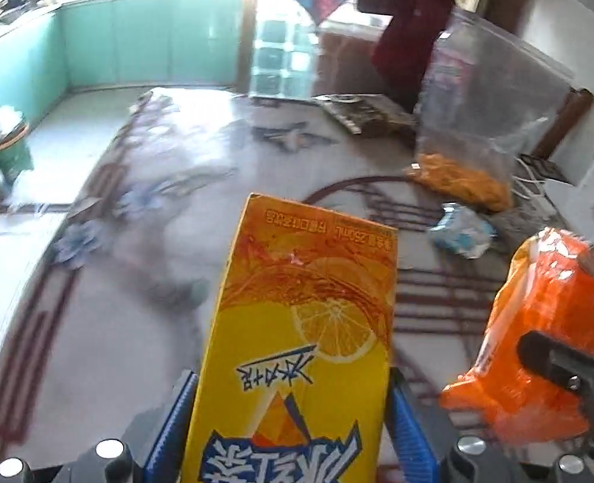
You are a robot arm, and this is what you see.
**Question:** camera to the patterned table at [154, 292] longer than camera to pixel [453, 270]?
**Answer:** No

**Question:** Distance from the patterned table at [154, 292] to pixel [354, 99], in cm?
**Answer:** Roughly 47.0cm

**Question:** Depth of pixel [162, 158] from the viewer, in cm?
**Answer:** Roughly 45.0cm

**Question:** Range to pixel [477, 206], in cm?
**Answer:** Roughly 47.9cm

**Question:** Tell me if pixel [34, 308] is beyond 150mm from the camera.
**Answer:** Yes

